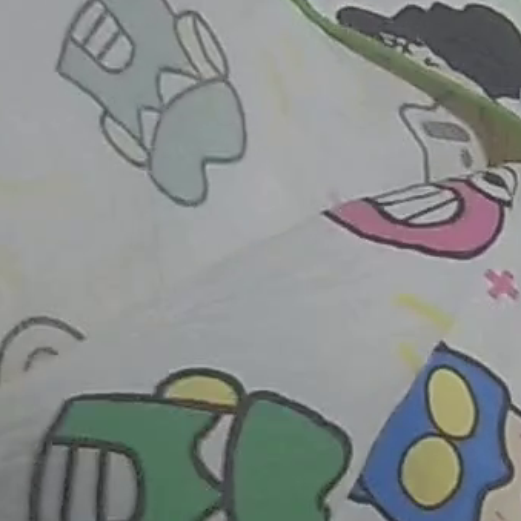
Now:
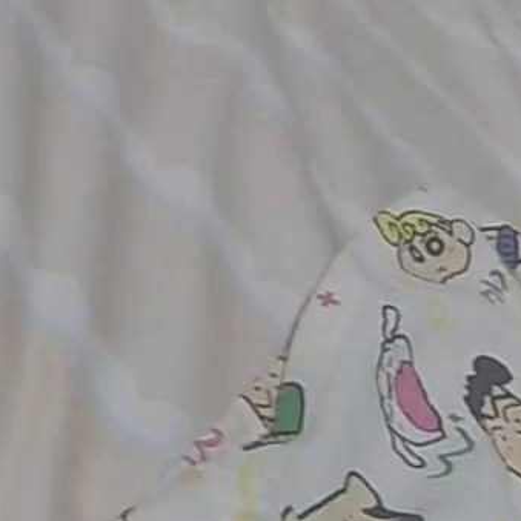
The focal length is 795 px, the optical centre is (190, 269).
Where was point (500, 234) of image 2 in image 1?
out of view
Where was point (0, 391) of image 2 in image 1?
out of view
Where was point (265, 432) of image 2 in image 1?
out of view
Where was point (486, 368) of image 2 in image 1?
out of view
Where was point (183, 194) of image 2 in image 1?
out of view
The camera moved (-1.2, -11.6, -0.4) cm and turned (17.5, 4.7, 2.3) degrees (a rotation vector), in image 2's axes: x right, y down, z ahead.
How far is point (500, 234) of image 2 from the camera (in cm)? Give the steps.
Same point in image 1: out of view, so can't triangulate
Estimated depth ~ 34.2 cm
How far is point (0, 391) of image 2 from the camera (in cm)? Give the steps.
Same point in image 1: out of view, so can't triangulate
Estimated depth ~ 21.0 cm
